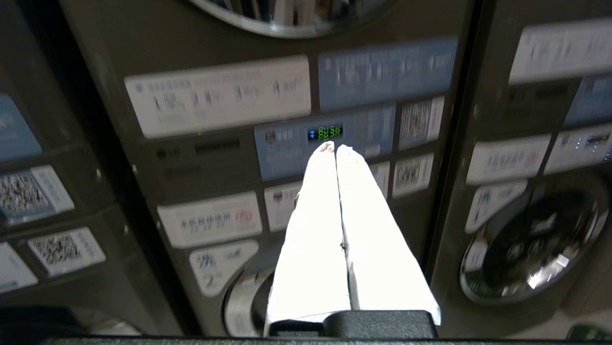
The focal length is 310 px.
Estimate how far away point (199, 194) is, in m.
0.593
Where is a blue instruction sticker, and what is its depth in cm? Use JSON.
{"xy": [591, 104], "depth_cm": 70.9}
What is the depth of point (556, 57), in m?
0.624
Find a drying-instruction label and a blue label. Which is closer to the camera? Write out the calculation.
Drying-instruction label: at (201, 99), depth ≈ 49.9 cm
Blue label: at (368, 75), depth ≈ 55.7 cm
Depths: 49.9 < 55.7
Closer: drying-instruction label
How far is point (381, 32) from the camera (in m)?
0.526
